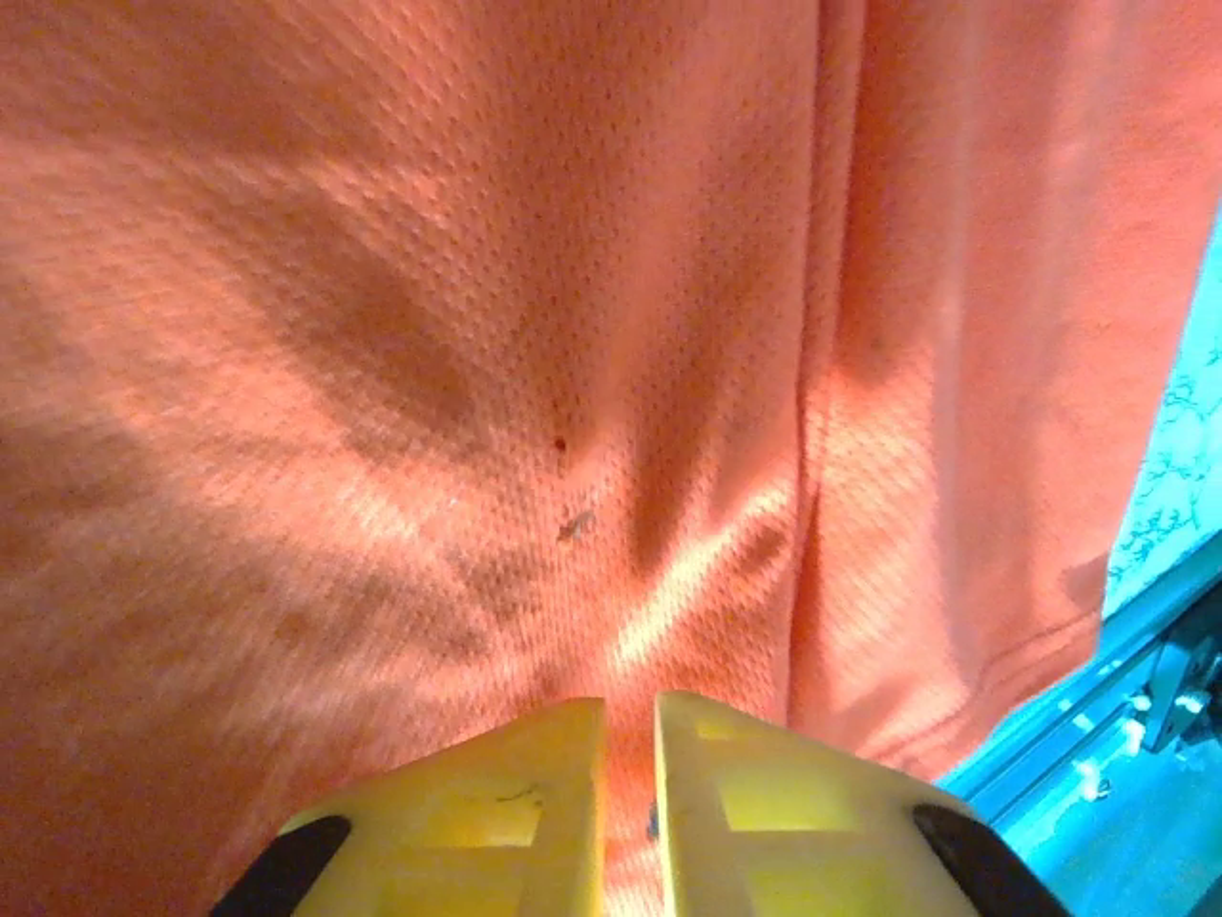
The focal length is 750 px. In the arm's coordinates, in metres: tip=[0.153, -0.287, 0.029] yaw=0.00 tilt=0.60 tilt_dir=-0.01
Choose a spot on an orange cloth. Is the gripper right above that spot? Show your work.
Orange cloth: pixel (482, 362)
Going straight down, the gripper lands at: (593, 689)
Error right in the picture ≈ -0.010 m
Error up in the picture ≈ 0.048 m
Picture right, in the arm's axes = (cos(yaw), sin(yaw)) = (cos(0.00), sin(0.00)) = (1.000, 0.000)
Picture up, in the arm's axes = (-sin(yaw), cos(yaw)) = (0.000, 1.000)
Move = error right × picture right + error up × picture up = -0.010 × (1.000, 0.000) + 0.048 × (0.000, 1.000) = (-0.010, 0.048) m
Target = tip + move = (0.153, -0.287) + (-0.010, 0.048) = (0.143, -0.239) m
Distance to move = √((-0.010)² + 0.048²) = 0.049 m
Lined up (within 0.02 m)? 0.049 ≥ 0.02, so no
